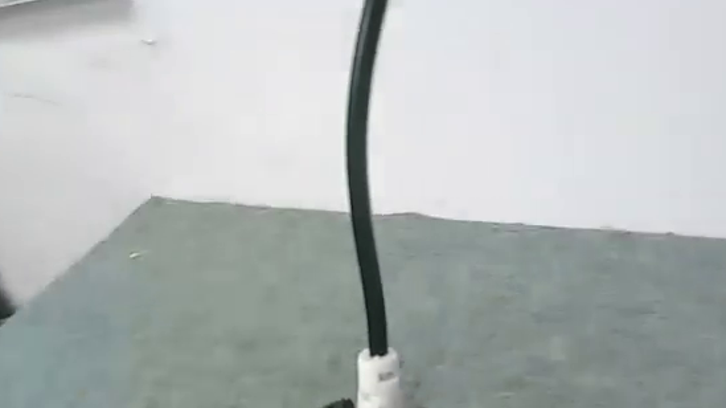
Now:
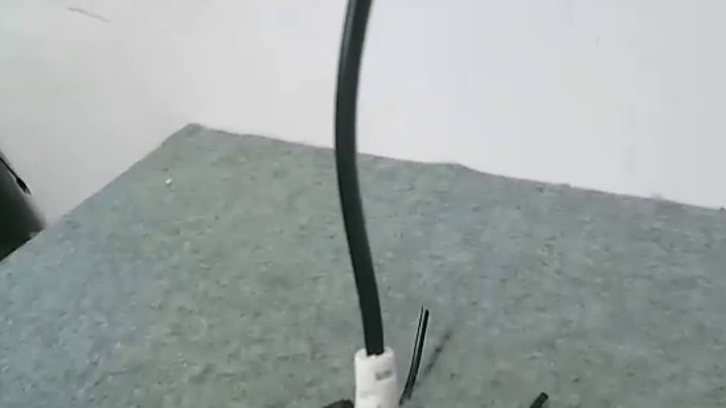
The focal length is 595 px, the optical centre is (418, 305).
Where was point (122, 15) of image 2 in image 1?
[77, 98]
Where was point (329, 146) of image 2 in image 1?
[291, 206]
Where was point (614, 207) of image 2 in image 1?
[569, 241]
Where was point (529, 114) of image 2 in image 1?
[478, 161]
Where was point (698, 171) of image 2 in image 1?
[644, 200]
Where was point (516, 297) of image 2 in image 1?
[483, 338]
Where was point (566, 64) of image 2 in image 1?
[507, 112]
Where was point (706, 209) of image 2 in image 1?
[656, 236]
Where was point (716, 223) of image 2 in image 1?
[665, 247]
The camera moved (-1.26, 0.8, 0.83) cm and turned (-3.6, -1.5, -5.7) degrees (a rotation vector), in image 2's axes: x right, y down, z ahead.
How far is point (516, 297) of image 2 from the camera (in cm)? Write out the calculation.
In image 1: (483, 338)
Lens distortion: small
With the camera's turn undone = (483, 338) rotated by (3.6, 1.5, 5.7) degrees = (497, 308)
Disparity in x = 497 - 516 = -19 px
Pixels from centre = 497 - 418 = 79 px
Depth = (focal length * move right - pixels from centre * move ahead) / disparity = (595 * (-1.26) - 79 * 0.83) / (-19) = (-749.7 - 65.57) / (-19) = -815.27 / (-19) = 42.9 cm
